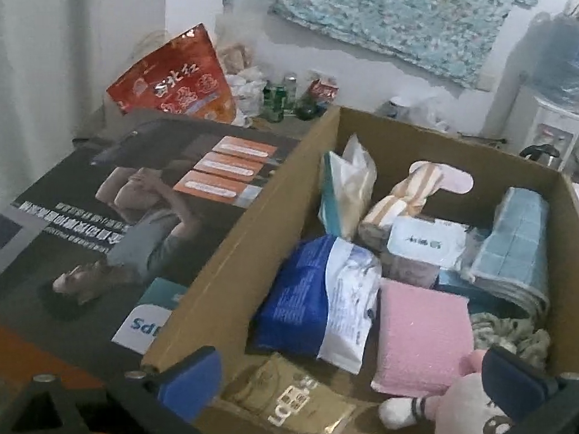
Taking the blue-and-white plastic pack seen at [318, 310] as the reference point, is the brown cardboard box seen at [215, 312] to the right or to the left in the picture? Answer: left
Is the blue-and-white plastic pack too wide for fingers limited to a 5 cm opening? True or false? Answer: true
